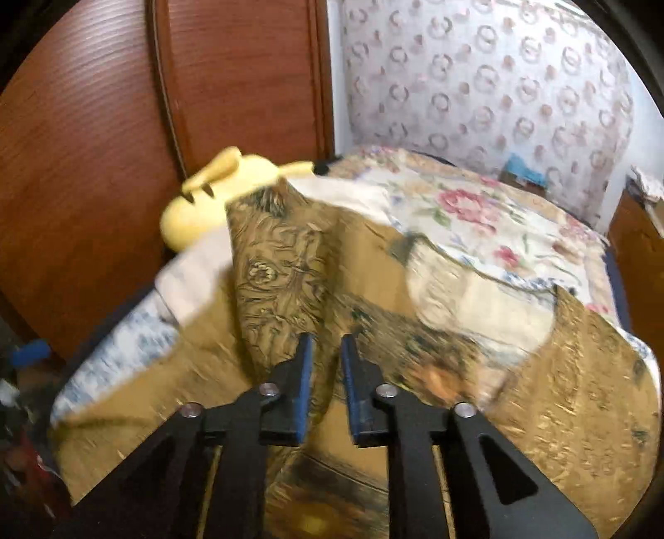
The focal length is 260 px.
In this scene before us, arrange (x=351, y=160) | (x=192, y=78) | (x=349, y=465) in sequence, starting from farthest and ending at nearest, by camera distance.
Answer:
(x=351, y=160), (x=192, y=78), (x=349, y=465)

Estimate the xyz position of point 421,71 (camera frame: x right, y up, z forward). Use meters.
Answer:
(0.664, 1.417, 1.277)

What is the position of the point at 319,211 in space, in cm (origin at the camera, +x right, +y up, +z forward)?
(-0.7, 6.2, 24.7)

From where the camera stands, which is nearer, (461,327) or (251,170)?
(461,327)

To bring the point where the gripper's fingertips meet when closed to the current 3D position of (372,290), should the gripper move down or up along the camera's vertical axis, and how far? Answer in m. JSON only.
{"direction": "up", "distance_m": 0.023}

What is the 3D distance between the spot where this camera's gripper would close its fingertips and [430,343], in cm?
10.3

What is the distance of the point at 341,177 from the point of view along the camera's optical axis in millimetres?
927

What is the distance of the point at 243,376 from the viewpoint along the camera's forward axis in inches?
6.91

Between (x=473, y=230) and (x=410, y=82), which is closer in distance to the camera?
(x=473, y=230)

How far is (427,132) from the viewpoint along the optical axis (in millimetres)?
1579

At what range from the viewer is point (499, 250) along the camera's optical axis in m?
0.663

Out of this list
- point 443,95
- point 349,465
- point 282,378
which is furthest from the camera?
point 443,95

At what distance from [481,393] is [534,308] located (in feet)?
0.439

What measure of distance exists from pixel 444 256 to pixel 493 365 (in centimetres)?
13.4

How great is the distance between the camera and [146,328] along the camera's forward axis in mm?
226

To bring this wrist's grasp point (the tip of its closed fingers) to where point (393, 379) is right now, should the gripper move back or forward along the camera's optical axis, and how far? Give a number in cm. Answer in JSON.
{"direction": "forward", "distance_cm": 4.3}

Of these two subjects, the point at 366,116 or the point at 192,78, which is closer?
the point at 192,78

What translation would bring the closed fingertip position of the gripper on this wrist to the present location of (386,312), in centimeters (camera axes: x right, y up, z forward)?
(4.9, 0.5, 7.7)

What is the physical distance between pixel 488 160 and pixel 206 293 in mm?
1954

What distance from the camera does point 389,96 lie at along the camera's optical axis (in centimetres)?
154.4

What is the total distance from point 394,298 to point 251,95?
84.9cm

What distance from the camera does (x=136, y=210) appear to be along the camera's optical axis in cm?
57.1

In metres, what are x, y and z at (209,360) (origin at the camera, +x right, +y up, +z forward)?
(-0.093, -0.070, 0.181)

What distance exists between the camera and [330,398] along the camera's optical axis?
6.58 inches

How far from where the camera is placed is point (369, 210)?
290 millimetres

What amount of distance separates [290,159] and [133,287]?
782mm

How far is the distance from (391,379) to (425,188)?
37.62 inches
